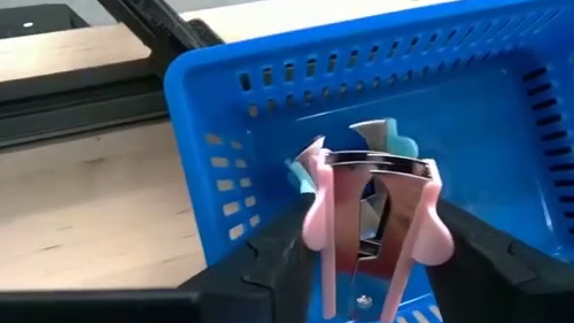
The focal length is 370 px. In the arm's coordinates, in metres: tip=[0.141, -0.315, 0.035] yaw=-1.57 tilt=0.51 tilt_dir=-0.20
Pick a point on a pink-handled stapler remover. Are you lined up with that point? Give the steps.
Pink-handled stapler remover: at (370, 217)
Where the gripper would land: (371, 205)
Offset right in the picture ≈ -0.002 m
Offset up in the picture ≈ -0.003 m
Picture right, in the arm's axes = (cos(yaw), sin(yaw)) = (cos(-1.57), sin(-1.57)) = (0.001, -1.000)
Picture up, in the arm's axes = (-sin(yaw), cos(yaw)) = (1.000, 0.001)
Move = offset right · picture right + offset up · picture up = -0.002 · (0.001, -1.000) + (-0.003) · (1.000, 0.001) = (-0.003, 0.002) m
New position = tip + move = (0.141, -0.315) + (-0.003, 0.002) = (0.138, -0.313) m
Length of the move = √((-0.003)² + 0.002²) = 0.004 m
Lined up (within 0.02 m)? 0.004 < 0.02, so yes
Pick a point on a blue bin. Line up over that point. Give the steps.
Blue bin: at (536, 143)
Where the gripper would land: (371, 205)
Offset right in the picture ≈ 0.086 m
Offset up in the picture ≈ 0.027 m
Picture right, in the arm's axes = (cos(yaw), sin(yaw)) = (cos(-1.57), sin(-1.57)) = (0.001, -1.000)
Picture up, in the arm's axes = (-sin(yaw), cos(yaw)) = (1.000, 0.001)
Move = offset right · picture right + offset up · picture up = 0.086 · (0.001, -1.000) + 0.027 · (1.000, 0.001) = (0.027, -0.086) m
New position = tip + move = (0.141, -0.315) + (0.027, -0.086) = (0.168, -0.401) m
Length of the move = √(0.027² + (-0.086)²) = 0.090 m
Lined up already (within 0.02 m)? 0.090 ≥ 0.02, so no
